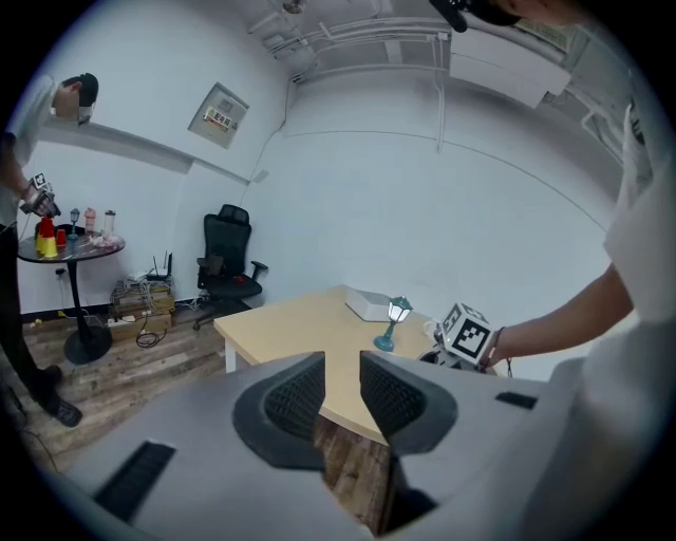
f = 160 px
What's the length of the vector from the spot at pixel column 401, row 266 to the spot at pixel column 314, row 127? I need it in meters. 1.684 metres
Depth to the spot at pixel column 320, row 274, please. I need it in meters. 1.342 metres
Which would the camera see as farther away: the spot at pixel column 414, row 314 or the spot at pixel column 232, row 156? The spot at pixel column 232, row 156
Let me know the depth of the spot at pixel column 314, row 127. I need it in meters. 1.355 metres
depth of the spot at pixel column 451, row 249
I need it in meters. 0.971 metres
